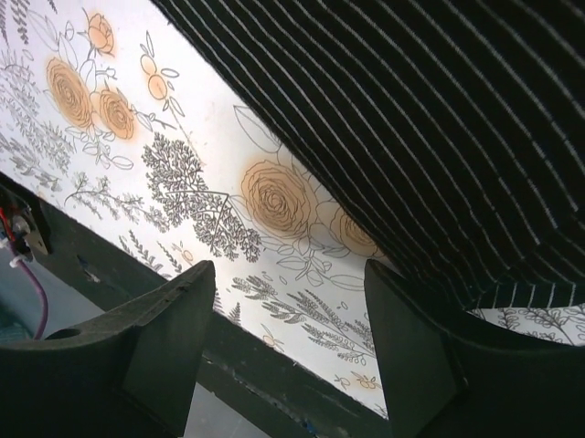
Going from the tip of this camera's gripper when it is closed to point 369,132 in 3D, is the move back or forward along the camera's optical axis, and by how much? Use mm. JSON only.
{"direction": "back", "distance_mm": 30}

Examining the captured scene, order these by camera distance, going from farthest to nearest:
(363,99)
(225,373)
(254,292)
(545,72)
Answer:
(225,373) → (254,292) → (363,99) → (545,72)

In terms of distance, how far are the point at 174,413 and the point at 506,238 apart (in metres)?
0.112

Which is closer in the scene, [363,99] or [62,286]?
[363,99]

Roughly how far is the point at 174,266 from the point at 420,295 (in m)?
0.181

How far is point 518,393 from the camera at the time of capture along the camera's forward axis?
0.174 ft

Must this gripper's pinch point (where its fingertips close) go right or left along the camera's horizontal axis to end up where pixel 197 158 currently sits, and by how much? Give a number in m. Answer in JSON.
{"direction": "left", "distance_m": 0.045}

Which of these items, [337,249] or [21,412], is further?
[337,249]

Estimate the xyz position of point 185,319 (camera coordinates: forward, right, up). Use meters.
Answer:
(0.109, -0.033, -0.029)

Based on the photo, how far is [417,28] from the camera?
0.098 m

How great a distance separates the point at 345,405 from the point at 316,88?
18.4cm

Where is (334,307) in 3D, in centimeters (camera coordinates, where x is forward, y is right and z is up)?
(17.6, 2.0, -4.1)

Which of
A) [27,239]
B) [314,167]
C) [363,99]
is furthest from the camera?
[27,239]

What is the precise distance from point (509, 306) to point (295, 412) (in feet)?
0.601

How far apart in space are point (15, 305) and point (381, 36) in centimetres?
73.6

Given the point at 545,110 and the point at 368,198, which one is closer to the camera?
the point at 545,110

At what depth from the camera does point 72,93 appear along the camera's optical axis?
0.674ft

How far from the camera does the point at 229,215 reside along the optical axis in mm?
185

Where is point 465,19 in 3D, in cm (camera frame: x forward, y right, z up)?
(9.1, 4.4, 5.2)

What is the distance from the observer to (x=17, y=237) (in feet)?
1.262

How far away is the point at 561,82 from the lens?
0.284 ft

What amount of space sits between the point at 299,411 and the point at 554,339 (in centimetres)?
17.7

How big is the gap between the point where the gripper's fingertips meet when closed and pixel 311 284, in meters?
0.031

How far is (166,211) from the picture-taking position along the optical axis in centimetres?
21.3

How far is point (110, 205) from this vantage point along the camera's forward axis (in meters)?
0.248

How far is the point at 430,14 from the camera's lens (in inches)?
3.72

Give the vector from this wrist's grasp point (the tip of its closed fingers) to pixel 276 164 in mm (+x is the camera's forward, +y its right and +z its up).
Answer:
(2, -5, 44)
